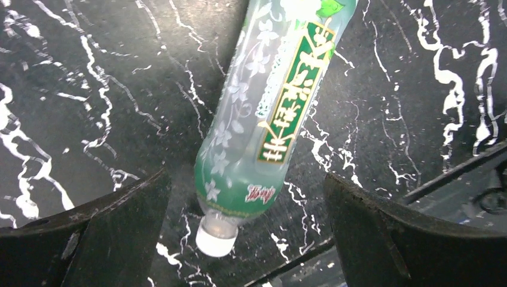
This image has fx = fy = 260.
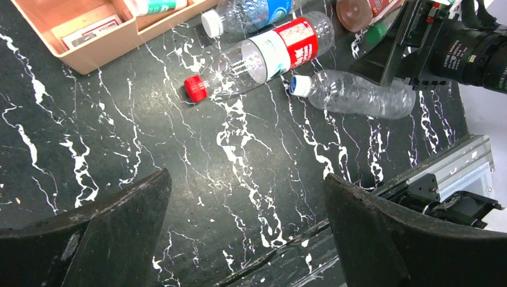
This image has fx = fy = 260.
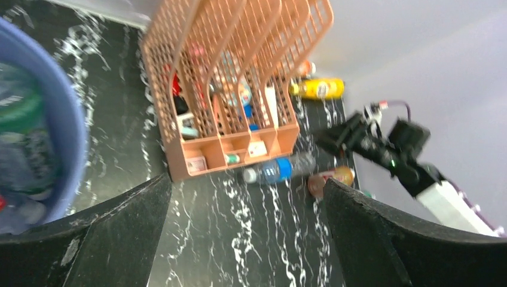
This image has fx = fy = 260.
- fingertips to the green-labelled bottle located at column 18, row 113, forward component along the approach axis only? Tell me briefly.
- Something like 0.096 m.
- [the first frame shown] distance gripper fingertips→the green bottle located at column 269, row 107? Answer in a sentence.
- It measures 0.043 m.
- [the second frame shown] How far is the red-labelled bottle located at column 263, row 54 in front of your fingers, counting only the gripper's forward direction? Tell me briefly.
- Approx. 0.223 m.
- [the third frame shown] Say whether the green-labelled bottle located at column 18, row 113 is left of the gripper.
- Yes.
